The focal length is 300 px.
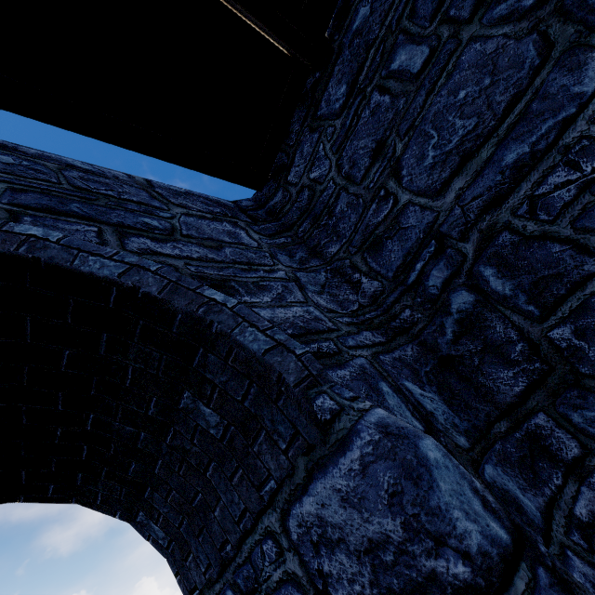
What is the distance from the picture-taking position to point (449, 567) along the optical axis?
3.06 ft

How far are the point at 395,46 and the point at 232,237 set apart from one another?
2329 mm

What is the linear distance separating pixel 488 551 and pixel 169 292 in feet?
5.35

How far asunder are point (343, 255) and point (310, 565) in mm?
2452

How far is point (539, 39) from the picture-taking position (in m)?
2.02

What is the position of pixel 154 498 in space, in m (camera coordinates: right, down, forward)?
(-1.03, 1.45, 2.15)

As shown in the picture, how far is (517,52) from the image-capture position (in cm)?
211

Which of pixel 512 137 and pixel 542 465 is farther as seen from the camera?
pixel 512 137

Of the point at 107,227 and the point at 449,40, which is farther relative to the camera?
the point at 449,40

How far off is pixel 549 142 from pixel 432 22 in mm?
1499

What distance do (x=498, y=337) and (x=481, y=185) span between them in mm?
1157

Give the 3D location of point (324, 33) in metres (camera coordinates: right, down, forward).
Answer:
(0.29, -2.83, 3.19)

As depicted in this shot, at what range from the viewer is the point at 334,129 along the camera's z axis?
325 centimetres

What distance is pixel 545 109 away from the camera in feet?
6.57

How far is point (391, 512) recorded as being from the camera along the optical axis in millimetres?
1059

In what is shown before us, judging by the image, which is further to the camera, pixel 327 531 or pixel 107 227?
pixel 107 227

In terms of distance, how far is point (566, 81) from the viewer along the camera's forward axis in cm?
193

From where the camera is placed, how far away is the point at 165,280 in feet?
5.36

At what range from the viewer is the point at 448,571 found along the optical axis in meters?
0.93

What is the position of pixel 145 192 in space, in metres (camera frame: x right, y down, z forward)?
(-1.46, -1.00, 2.86)

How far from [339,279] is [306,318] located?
0.92 metres

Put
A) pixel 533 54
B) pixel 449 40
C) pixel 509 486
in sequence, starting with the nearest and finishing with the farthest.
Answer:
pixel 509 486 → pixel 533 54 → pixel 449 40

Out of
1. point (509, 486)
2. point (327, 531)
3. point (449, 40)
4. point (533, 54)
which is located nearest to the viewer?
point (327, 531)
